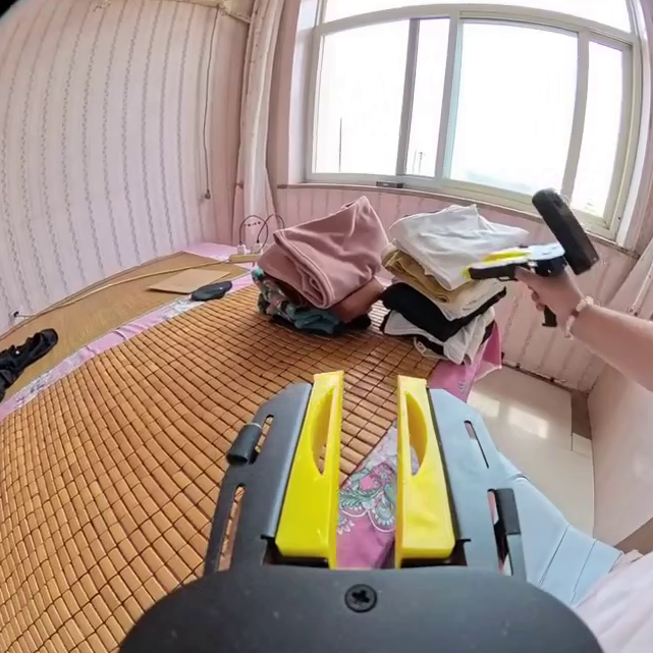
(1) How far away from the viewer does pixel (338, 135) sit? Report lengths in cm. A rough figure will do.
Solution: 201
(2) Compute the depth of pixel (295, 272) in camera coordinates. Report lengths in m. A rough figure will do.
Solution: 0.91
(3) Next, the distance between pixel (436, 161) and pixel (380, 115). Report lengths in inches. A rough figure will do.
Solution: 22
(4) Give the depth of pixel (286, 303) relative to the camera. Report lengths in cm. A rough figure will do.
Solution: 98
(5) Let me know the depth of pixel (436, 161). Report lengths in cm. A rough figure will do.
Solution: 160
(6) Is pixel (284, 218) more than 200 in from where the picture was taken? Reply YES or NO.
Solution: NO.
